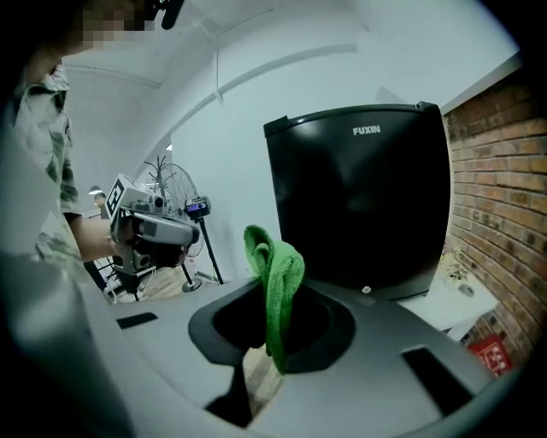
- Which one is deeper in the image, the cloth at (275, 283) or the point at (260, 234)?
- Farther: the point at (260, 234)
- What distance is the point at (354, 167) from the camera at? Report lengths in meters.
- The camera is 0.21 meters from the point at (354, 167).
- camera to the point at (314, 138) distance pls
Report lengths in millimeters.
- Around 227 millimeters.
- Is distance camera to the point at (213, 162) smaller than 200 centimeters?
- Yes
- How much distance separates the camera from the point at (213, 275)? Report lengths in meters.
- That's 1.53 meters.
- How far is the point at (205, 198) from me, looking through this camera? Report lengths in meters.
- It's 0.98 meters away.
